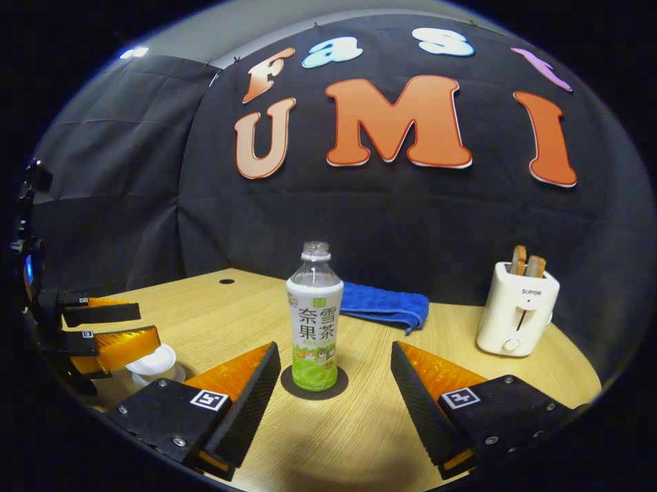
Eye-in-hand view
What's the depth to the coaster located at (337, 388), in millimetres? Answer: It's roughly 234 mm from the lens.
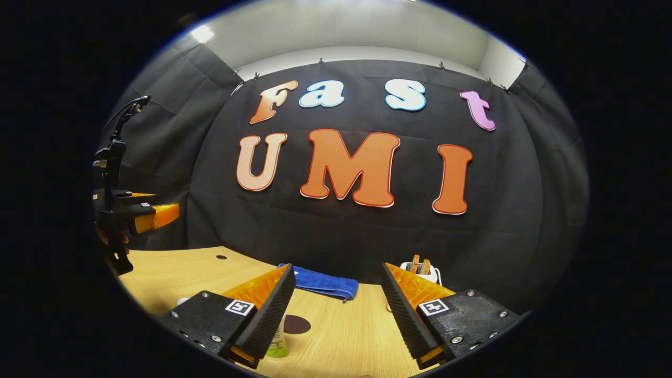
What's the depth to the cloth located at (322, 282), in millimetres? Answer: It's roughly 506 mm from the lens.
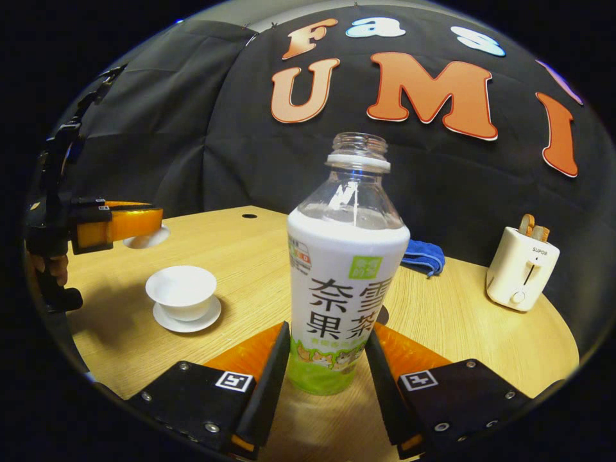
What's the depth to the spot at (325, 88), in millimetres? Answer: It's roughly 518 mm from the lens.
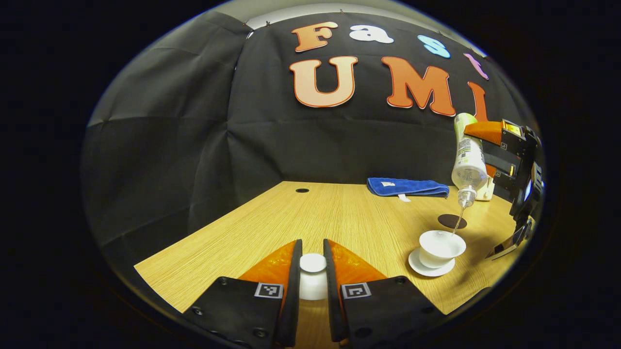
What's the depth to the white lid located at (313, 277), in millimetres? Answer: It's roughly 90 mm from the lens.
